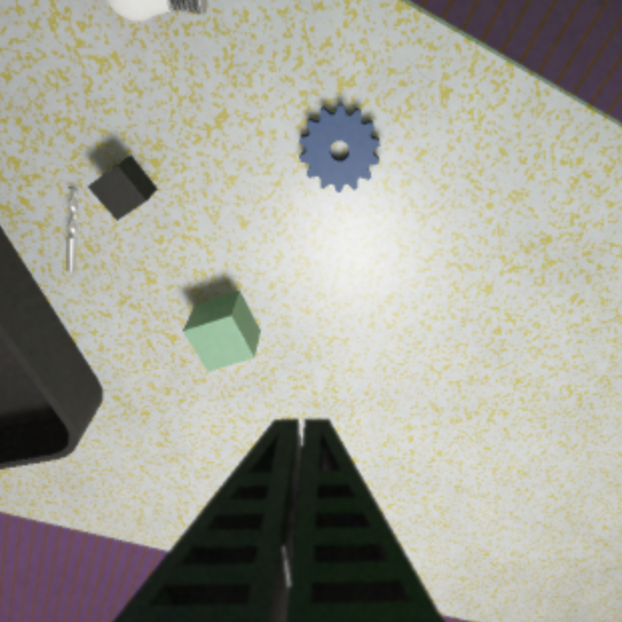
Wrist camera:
Relative to my gripper, is the drill bit seen at (71, 231) on the left or the right? -> left
Does the cube seen at (223, 332) lie left or right of the jaws? -> left
Say whether the arm needs to shift left or right to align with the block seen at (123, 187). -> left
Find the left/right offset of the gear seen at (334, 133) relative to the tips of the gripper. Report lengths in millimeters. No need to be exact. Number only. Positive means right. -> 4
How far do the fingertips need to slide left or right to match up with point (388, 21) (millimeters)? No need to be exact. Number only. Use signs: + is right. -> 34
How far is point (492, 137) from my fingertips (millimeters)? No need to be exact. Number only. -> 278
